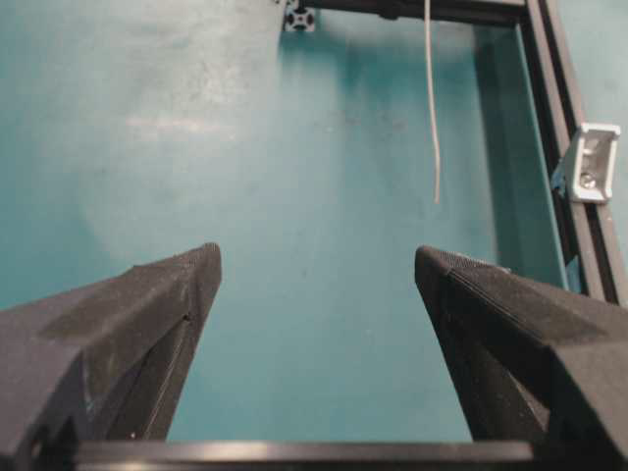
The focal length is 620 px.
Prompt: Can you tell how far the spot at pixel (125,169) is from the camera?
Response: The spot at pixel (125,169) appears at a camera distance of 356 mm.

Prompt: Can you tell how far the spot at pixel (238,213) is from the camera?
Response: The spot at pixel (238,213) appears at a camera distance of 341 mm.

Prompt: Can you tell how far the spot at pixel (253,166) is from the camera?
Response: The spot at pixel (253,166) appears at a camera distance of 361 mm.

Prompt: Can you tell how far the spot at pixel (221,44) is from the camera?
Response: The spot at pixel (221,44) appears at a camera distance of 426 mm.

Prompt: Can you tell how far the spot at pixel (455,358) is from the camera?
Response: The spot at pixel (455,358) appears at a camera distance of 138 mm.

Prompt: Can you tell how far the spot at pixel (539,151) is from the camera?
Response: The spot at pixel (539,151) appears at a camera distance of 378 mm.

